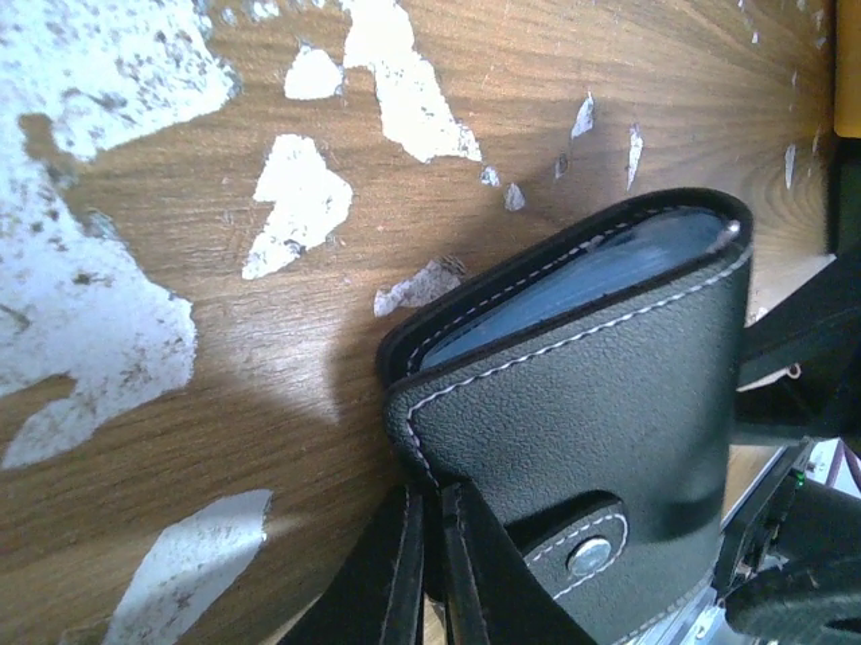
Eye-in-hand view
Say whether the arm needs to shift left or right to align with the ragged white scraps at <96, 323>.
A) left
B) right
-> A)
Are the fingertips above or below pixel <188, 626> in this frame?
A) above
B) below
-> A)
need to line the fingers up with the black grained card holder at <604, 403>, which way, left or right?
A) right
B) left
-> A)
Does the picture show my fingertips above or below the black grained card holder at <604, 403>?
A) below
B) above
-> A)
